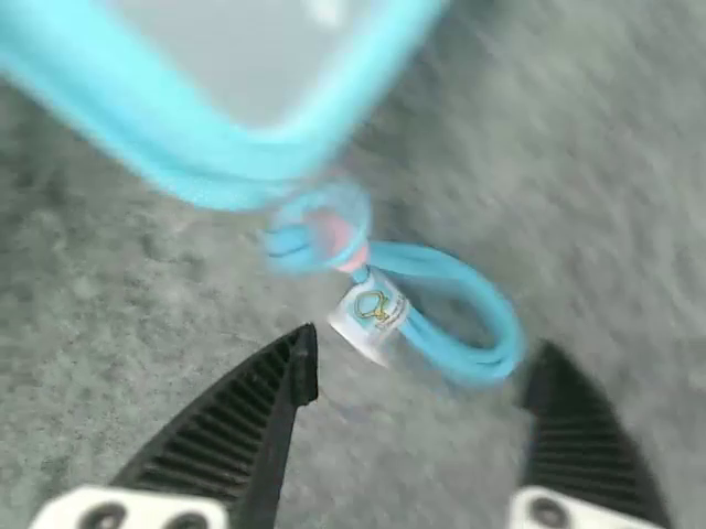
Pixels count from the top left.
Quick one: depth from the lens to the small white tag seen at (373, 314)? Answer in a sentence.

In camera coordinates, the small white tag seen at (373, 314) has a depth of 195 mm.

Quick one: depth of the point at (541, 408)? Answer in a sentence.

In camera coordinates, the point at (541, 408) has a depth of 101 mm.

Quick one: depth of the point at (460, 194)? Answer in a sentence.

In camera coordinates, the point at (460, 194) has a depth of 195 mm.

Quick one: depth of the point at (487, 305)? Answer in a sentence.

In camera coordinates, the point at (487, 305) has a depth of 200 mm.

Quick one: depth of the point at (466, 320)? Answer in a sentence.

In camera coordinates, the point at (466, 320) has a depth of 200 mm.

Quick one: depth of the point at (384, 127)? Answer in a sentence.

In camera coordinates, the point at (384, 127) has a depth of 188 mm.

